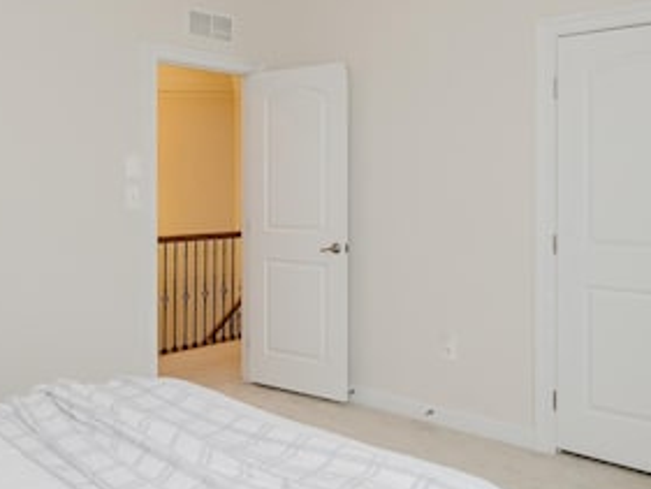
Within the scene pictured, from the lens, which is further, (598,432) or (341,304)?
(341,304)

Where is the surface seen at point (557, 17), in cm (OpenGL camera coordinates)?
(117, 115, -358)

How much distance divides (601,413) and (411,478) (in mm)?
2228

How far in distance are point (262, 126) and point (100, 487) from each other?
3321 millimetres

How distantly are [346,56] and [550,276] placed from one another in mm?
1836

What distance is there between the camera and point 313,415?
14.0ft

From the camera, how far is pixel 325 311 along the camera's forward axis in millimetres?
4567

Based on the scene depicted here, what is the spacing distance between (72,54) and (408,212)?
2.10 m

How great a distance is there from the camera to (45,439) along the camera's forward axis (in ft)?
6.72

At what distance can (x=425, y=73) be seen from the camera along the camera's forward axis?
412 centimetres

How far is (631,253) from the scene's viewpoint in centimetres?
350

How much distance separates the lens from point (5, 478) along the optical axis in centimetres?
182

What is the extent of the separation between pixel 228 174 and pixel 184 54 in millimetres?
4091

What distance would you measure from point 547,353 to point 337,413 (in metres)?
1.28

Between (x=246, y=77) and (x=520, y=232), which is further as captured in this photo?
(x=246, y=77)

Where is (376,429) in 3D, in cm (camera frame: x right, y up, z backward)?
(27, -99, -405)

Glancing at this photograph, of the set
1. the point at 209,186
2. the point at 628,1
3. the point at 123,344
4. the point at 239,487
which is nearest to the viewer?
the point at 239,487

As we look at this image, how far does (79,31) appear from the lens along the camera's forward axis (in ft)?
12.4

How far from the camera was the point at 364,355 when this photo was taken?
4.55 meters

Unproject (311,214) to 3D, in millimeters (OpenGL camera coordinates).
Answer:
(-95, 204, -4588)

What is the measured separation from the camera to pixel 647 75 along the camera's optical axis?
3.37m

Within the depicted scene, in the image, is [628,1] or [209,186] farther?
[209,186]

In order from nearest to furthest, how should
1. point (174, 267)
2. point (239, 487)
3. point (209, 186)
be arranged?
1. point (239, 487)
2. point (174, 267)
3. point (209, 186)
